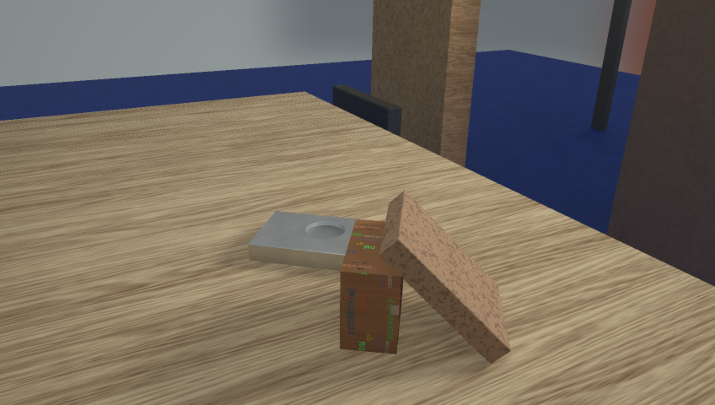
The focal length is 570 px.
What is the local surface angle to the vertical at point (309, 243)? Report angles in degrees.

90

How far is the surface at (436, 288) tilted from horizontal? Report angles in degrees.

90

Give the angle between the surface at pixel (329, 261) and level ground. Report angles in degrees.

90

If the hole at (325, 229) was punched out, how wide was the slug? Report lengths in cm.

3

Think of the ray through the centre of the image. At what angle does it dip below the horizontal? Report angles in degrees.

23

